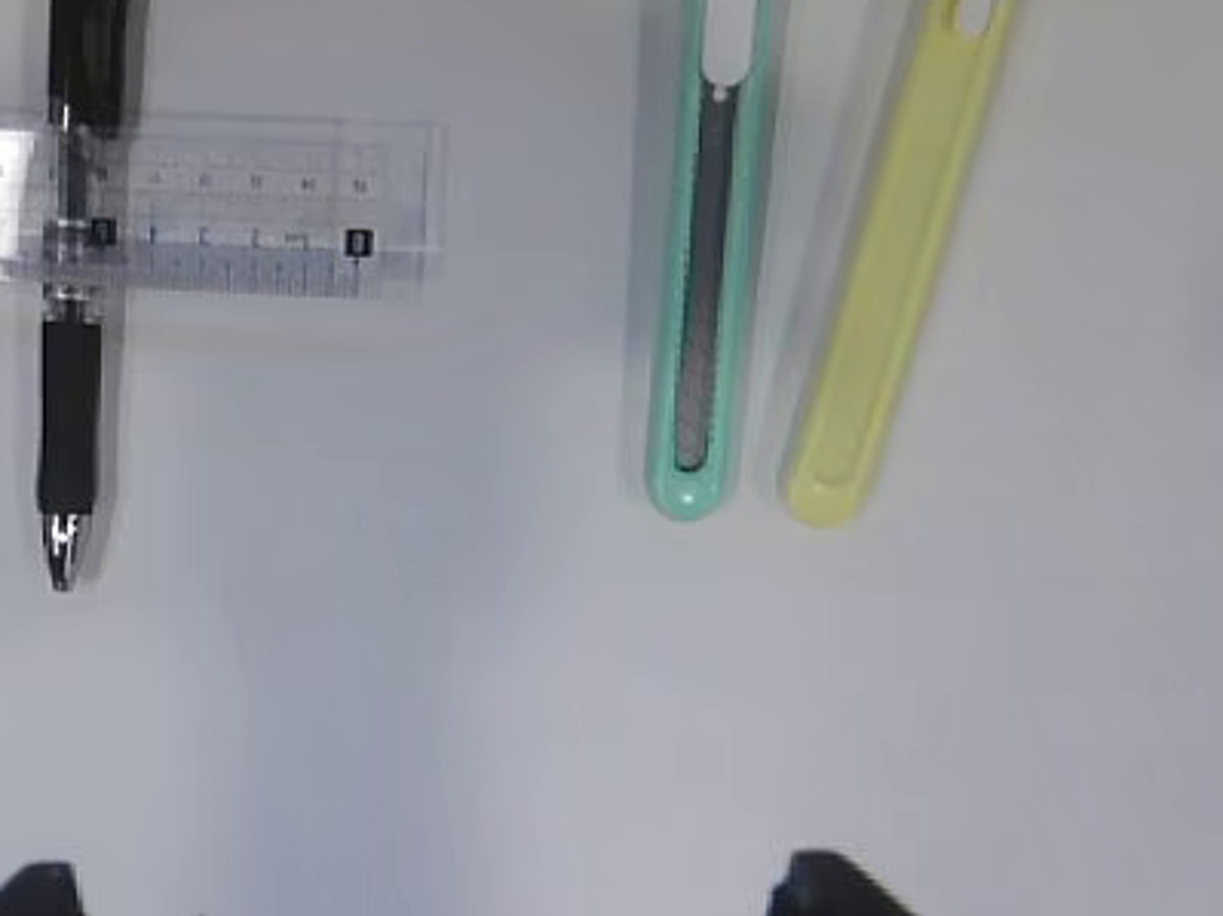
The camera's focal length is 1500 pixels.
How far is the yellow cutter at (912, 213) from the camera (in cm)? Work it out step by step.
Real size ≈ 1.6 cm
Edge pixels: (865, 200), (951, 224)
Size in pixels = √((951 - 865)² + (224 - 200)²) = 89 px
Depth = focal length × real size / size in pixels = 1500 × 1.6 / 89 = 27.0 cm
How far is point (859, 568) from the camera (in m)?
0.30
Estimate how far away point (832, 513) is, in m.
0.29
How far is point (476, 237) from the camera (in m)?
0.29
